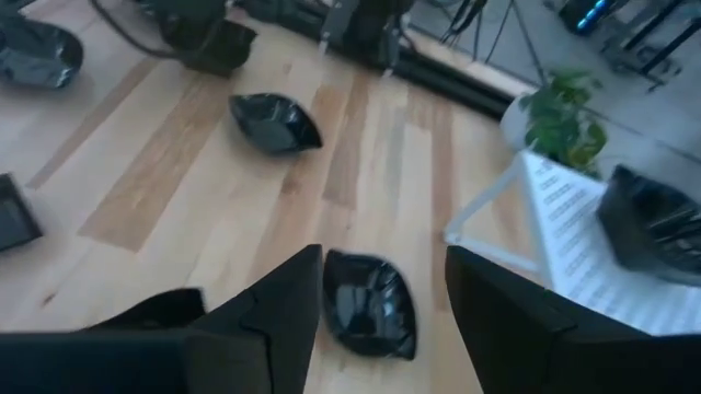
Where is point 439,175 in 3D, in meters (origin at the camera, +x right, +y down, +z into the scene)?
(0.118, -0.030, 0.471)

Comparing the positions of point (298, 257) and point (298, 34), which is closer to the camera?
point (298, 257)

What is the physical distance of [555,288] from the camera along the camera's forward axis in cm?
23.0

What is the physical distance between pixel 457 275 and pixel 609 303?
212mm

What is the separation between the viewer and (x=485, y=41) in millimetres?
2986

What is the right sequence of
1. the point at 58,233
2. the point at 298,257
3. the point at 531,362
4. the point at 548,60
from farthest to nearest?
the point at 548,60
the point at 58,233
the point at 298,257
the point at 531,362

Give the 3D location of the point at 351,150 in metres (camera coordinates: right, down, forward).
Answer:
(0.001, -0.058, 0.437)

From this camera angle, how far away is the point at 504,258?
0.424 m

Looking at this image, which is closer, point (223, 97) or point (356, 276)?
point (356, 276)

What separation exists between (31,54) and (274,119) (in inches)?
8.70

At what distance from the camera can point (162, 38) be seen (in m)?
0.399

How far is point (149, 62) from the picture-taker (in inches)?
15.65

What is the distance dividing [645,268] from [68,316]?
404 mm

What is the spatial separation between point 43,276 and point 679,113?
4.948 meters

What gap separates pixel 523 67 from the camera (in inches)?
116.58

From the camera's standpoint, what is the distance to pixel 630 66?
3716mm

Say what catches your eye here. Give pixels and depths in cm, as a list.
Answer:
- black wavy-rimmed plate (370,303): 30.3 cm

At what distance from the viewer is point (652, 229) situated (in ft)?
0.956
